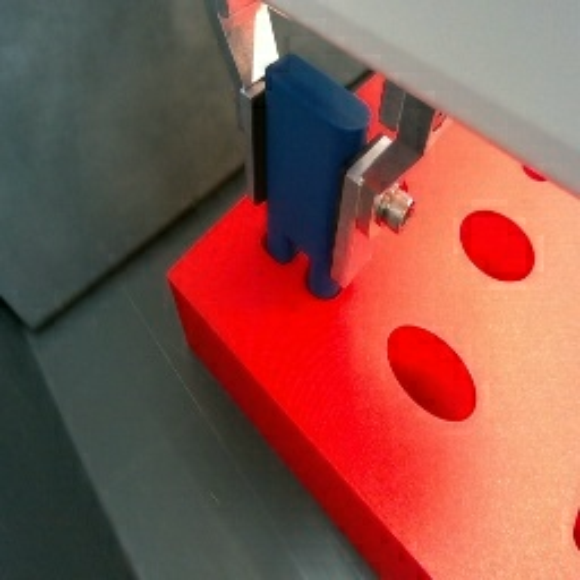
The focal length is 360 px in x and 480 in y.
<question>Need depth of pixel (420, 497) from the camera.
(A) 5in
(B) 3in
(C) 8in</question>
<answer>(A) 5in</answer>
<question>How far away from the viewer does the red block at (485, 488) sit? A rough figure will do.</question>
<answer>5in</answer>
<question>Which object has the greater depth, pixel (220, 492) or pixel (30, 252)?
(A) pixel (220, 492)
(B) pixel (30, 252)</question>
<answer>(B) pixel (30, 252)</answer>
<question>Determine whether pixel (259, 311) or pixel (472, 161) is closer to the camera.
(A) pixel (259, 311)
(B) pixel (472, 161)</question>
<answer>(A) pixel (259, 311)</answer>
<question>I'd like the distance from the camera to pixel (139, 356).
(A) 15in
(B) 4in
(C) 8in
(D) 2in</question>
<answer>(C) 8in</answer>
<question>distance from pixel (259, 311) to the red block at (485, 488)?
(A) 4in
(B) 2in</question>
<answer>(A) 4in</answer>
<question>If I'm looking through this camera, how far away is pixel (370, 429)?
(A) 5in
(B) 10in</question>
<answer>(A) 5in</answer>
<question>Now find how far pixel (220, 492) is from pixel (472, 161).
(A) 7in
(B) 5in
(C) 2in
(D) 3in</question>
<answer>(A) 7in</answer>
